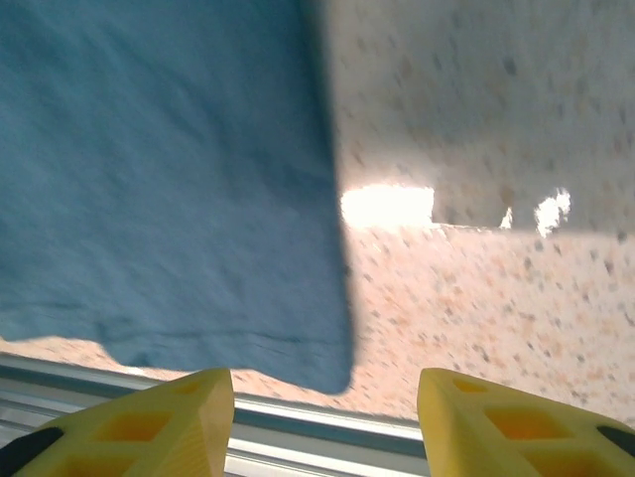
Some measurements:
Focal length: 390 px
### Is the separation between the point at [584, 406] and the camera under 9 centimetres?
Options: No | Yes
No

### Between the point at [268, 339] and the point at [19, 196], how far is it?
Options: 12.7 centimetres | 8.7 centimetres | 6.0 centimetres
12.7 centimetres

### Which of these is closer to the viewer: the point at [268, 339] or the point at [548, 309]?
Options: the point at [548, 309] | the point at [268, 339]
the point at [548, 309]

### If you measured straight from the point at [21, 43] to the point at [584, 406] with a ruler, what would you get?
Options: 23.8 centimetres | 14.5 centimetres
23.8 centimetres

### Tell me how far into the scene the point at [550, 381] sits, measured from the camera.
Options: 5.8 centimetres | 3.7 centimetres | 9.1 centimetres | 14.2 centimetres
14.2 centimetres

